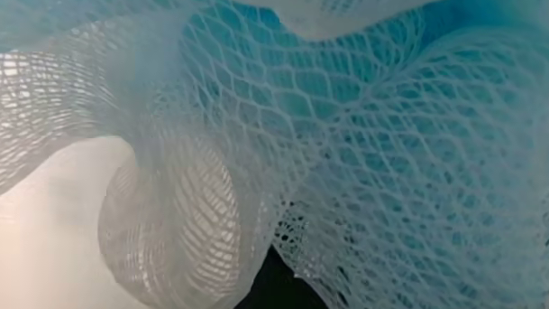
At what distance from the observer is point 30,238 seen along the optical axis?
0.297 metres

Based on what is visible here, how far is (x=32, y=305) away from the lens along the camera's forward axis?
29.7cm

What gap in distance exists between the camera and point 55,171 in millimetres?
296

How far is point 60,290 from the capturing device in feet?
0.974

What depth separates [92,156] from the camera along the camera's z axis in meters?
0.295

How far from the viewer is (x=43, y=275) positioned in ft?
0.974

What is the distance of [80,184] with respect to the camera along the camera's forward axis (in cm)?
29.6

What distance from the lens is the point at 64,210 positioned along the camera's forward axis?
0.296 meters
